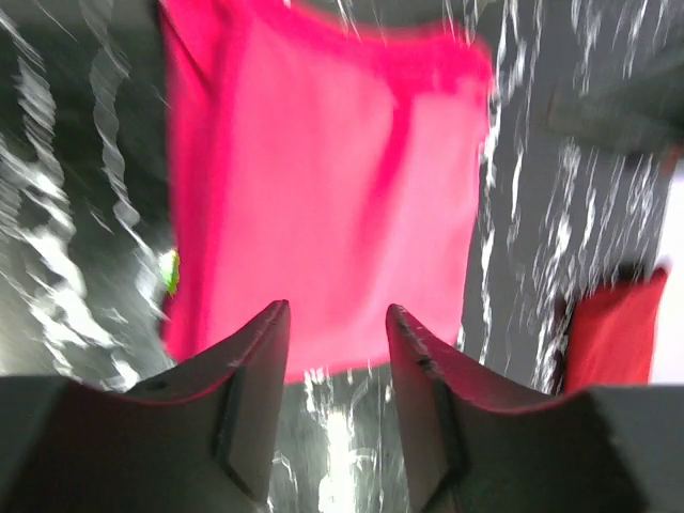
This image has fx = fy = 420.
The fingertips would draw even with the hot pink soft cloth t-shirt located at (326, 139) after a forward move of 4.5 in.
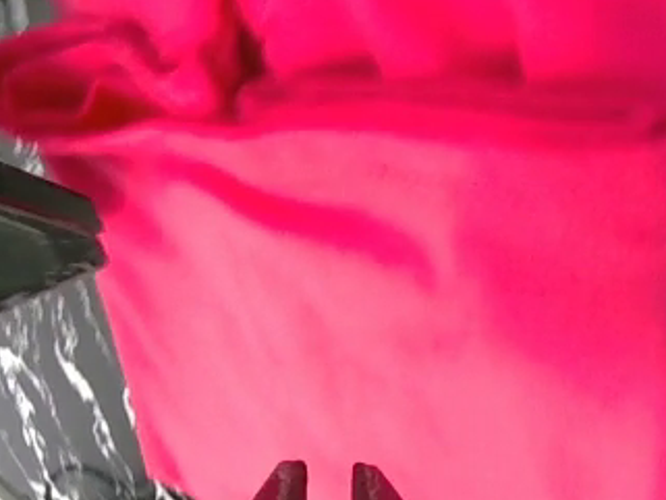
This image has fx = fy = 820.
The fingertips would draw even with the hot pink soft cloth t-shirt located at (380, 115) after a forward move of 2.6 in.
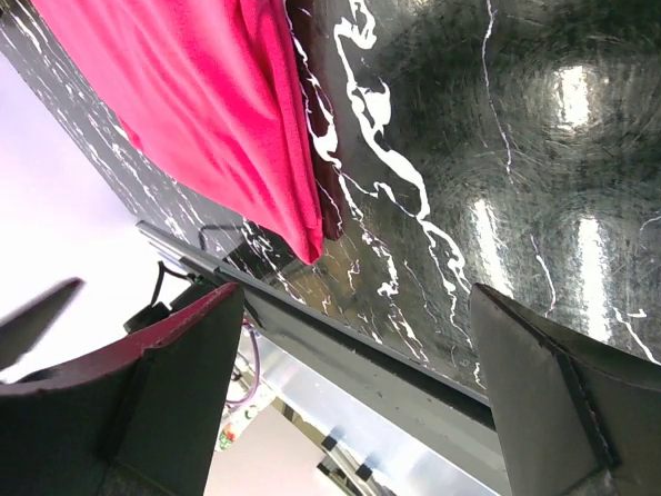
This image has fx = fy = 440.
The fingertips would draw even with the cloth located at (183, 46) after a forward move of 3.7 in.
